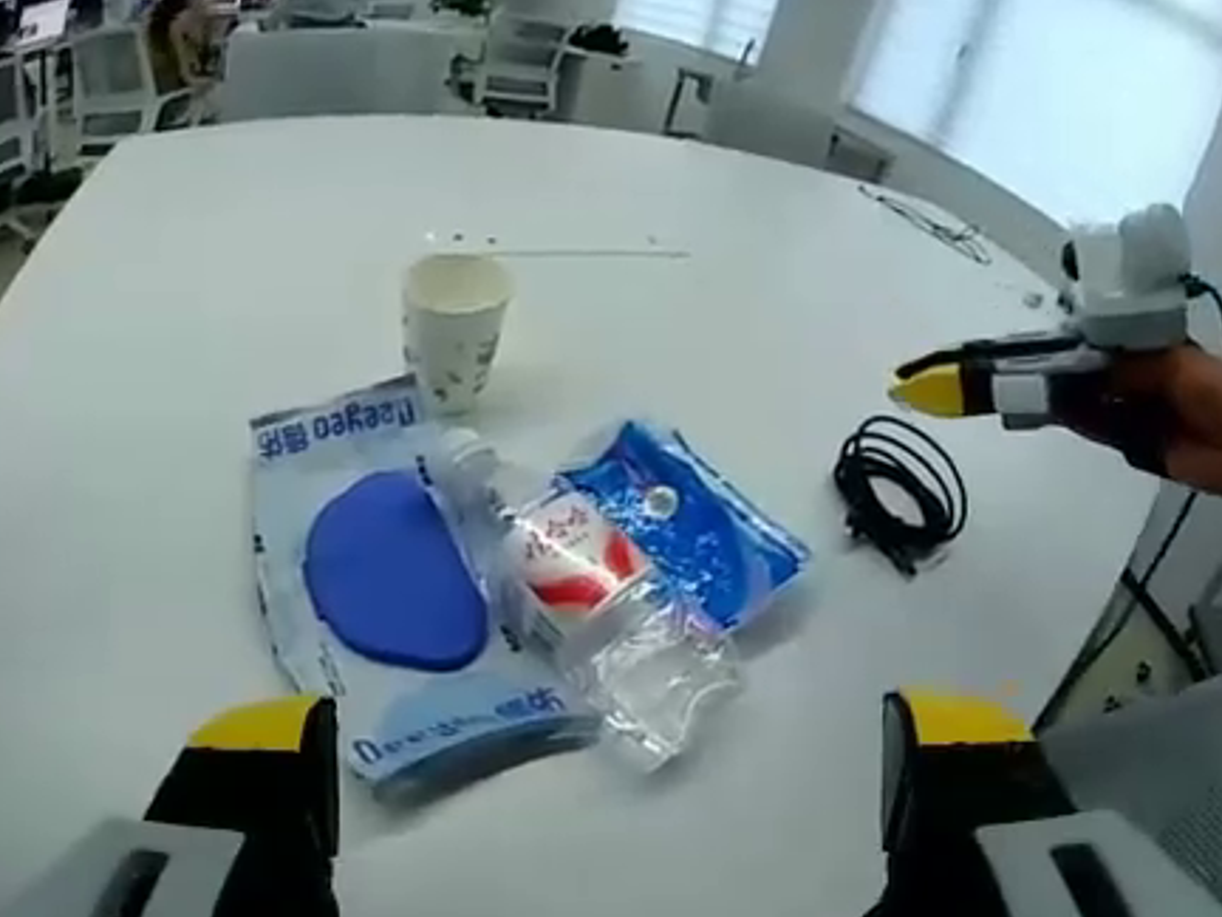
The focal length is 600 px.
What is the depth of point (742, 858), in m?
0.200
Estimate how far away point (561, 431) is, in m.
0.374
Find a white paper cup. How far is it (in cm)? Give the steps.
Position in the image: (459, 292)
Edge pixels: (405, 335), (499, 335)
Size in the image = 499 - 405 = 94 px
Physical size ~ 5.3 cm
Distance from the camera = focal length * physical size / size in the image = 600 * 5.3 / 94 = 33.8 cm
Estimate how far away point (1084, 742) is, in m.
0.239
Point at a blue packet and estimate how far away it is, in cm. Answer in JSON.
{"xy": [711, 539], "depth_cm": 31.0}
